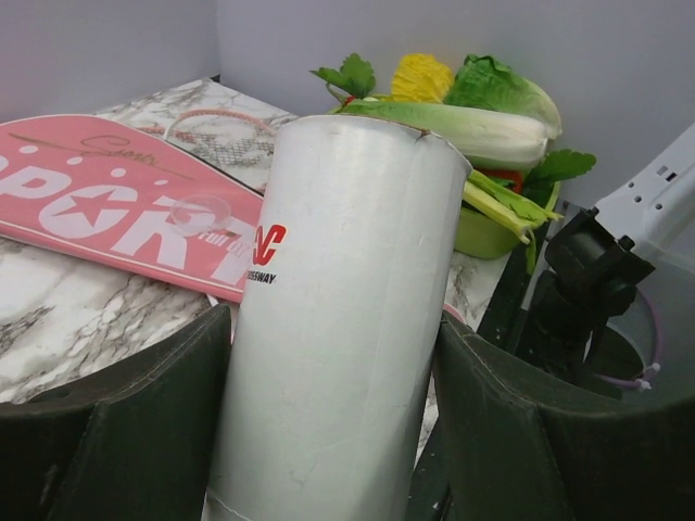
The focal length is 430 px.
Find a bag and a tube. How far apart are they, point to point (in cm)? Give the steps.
Bag: at (98, 206), depth: about 48.0 cm
Tube: at (348, 326), depth: about 10.5 cm
Gap across the image: about 29.8 cm
Depth gap = 48.0 - 10.5 = 37.5 cm
Straight-line distance = sqrt(gap across the image^2 + depth gap^2) = sqrt(29.8^2 + 37.5^2) = 47.9 cm
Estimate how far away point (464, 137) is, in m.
0.56
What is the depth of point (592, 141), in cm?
65.4
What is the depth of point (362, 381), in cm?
10.5
